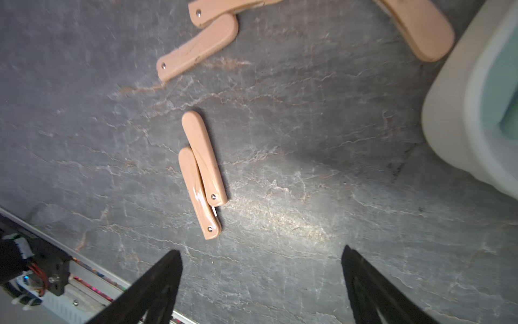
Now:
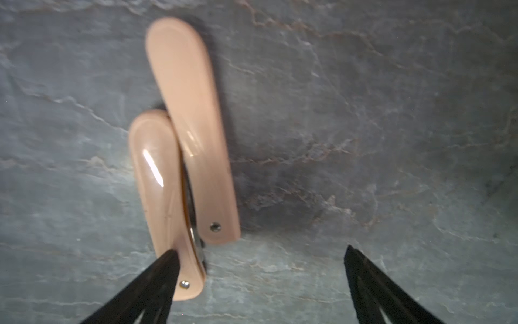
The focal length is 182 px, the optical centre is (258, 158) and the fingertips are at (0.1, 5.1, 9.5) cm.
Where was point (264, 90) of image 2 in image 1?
[230, 129]
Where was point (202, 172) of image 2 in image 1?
[205, 171]
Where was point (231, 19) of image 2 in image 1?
[213, 103]
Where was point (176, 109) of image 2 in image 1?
[193, 145]
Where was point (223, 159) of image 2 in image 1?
[212, 163]
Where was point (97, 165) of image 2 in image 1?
[171, 170]
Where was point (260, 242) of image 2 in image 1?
[240, 209]
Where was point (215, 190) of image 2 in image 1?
[211, 178]
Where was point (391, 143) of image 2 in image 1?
[302, 145]
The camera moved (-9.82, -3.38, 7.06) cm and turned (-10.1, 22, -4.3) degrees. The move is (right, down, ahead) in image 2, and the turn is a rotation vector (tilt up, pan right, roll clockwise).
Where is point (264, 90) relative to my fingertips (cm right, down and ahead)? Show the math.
Match in image 1: (230, 129)
Lens distortion: small
With the camera's turn undone = (230, 129) rotated by (10.1, -22, 4.3) degrees = (150, 82)
Disparity in x = 150 - 264 = -114 px
Pixels from centre = 150 - 258 = -108 px
Depth = (focal length × move right - pixels from centre × move ahead) / disparity = (182 × (-9.82) - (-108) × 7.06) / (-114) = (-1787.24 - (-762.48)) / (-114) = -1024.76 / (-114) = 9.0 cm
Right of the camera ≈ 0.3 cm
Down from the camera ≈ -3.1 cm
From the fingertips = (right, down, depth) - fingertips = (0.3, -3.1, 9.0) - (0.1, 5.1, 9.5) = (0.2, -8.2, -0.5) cm
Between the fingers? no
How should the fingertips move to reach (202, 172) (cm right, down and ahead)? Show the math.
Match in image 1: (205, 171)
Lens distortion: small
With the camera's turn undone = (205, 171) rotated by (10.1, -22, 4.3) degrees = (114, 130)
Disparity in x = 114 - 202 = -88 px
Pixels from centre = 114 - 258 = -144 px
Depth = (focal length × move right - pixels from centre × move ahead) / disparity = (182 × (-9.82) - (-144) × 7.06) / (-88) = (-1787.24 - (-1016.64)) / (-88) = -770.6 / (-88) = 8.8 cm
Right of the camera = (x - centre x) × depth / focal length = (202 - 258) × 8.8 / 182 = -2.7 cm
Down from the camera = (y - centre y) × depth / focal length = (172 - 158) × 8.8 / 182 = 0.7 cm
From the fingertips = (right, down, depth) - fingertips = (-2.7, 0.7, 8.8) - (0.1, 5.1, 9.5) = (-2.8, -4.4, -0.7) cm
Between the fingers? no
